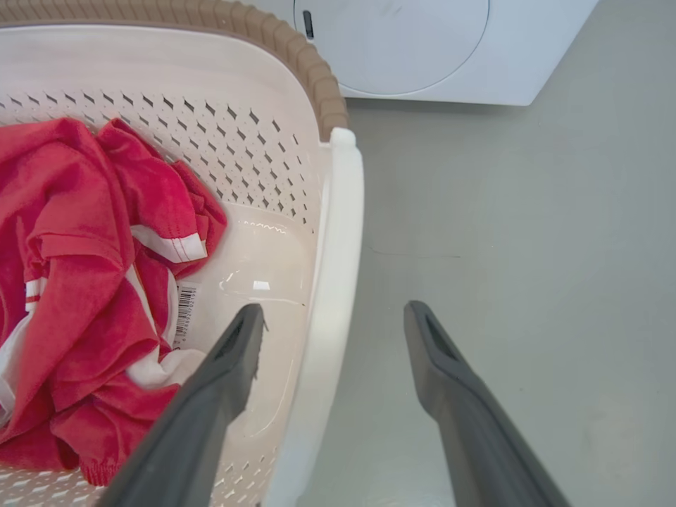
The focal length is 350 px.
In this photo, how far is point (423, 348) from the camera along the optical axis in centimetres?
8.8

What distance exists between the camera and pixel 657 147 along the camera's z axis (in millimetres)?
264

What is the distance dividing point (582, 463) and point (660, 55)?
1.047 ft

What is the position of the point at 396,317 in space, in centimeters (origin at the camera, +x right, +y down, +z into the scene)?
(4.0, 4.5, 23.9)

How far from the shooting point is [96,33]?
15.9 cm

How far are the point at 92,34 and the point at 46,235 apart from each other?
0.342 ft

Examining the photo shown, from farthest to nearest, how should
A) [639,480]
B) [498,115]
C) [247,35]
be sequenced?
[498,115] > [639,480] > [247,35]

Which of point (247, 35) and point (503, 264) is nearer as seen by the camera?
point (247, 35)

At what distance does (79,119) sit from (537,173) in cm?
30.6

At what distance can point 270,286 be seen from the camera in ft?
0.74

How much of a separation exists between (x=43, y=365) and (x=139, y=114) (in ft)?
0.48

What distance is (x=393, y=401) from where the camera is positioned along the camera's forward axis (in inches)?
8.72

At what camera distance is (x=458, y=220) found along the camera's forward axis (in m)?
0.26

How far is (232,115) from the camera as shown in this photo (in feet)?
0.61

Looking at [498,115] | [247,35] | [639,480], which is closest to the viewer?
[247,35]

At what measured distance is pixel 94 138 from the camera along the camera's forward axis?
197mm

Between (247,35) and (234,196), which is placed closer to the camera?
(247,35)

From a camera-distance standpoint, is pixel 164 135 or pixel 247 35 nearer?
pixel 247 35

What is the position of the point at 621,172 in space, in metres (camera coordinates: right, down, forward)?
(0.209, -0.059, 0.260)

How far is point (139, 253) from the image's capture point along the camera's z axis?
0.692 feet

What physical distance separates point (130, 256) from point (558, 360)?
275 millimetres

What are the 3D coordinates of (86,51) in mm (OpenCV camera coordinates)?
(-121, -98, 167)

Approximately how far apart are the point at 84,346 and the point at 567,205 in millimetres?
327
